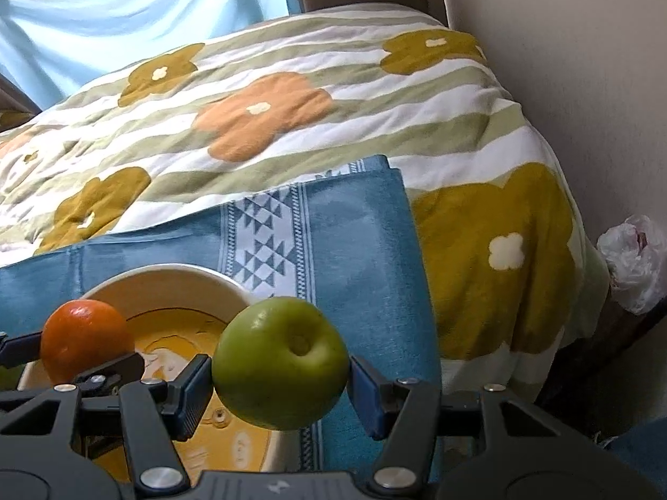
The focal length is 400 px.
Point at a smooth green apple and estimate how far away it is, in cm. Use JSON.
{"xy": [280, 362], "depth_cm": 12.3}
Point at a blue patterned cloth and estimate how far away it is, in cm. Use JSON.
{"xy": [352, 229], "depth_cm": 27.4}
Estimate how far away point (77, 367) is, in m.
0.201
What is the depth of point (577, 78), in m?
0.541
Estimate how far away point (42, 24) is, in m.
1.192
